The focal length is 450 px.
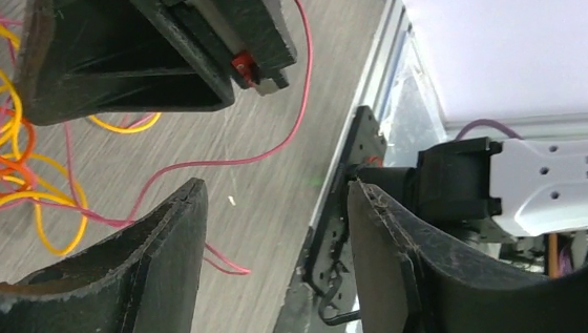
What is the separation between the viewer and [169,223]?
0.339 feet

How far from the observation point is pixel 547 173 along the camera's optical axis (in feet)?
1.035

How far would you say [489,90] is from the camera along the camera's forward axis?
2.257 ft

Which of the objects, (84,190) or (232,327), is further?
(232,327)

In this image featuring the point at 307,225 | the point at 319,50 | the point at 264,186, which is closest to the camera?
the point at 264,186

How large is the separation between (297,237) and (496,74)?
1.480 feet

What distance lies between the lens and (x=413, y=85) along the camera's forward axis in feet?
2.052

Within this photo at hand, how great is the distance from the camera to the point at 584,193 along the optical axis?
29.7cm

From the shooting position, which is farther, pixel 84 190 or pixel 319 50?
pixel 319 50

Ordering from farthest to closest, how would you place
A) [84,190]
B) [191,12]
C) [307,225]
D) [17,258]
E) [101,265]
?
1. [307,225]
2. [84,190]
3. [17,258]
4. [191,12]
5. [101,265]

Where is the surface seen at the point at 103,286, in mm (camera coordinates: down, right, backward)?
(17, -27, -65)

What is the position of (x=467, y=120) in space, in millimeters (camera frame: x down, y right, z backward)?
(-78, 290, -752)

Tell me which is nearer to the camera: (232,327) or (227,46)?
(227,46)

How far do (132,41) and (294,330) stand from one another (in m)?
0.298

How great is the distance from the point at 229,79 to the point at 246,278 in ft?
0.683

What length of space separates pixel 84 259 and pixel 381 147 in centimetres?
44.8

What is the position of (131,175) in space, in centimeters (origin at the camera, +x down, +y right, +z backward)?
(0.5, -8.7, -24.4)

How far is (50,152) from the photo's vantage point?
0.207 m

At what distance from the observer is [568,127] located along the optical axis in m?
0.676

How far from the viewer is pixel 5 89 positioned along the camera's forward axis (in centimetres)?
18.8

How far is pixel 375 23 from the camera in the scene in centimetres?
53.3

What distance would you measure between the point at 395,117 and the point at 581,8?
262mm

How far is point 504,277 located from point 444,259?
15 mm
